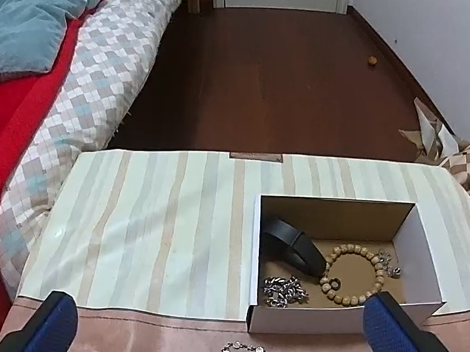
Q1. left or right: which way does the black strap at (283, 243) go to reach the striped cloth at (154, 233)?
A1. Left.

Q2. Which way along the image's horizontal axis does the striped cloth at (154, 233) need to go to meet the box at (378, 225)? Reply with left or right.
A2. Right.

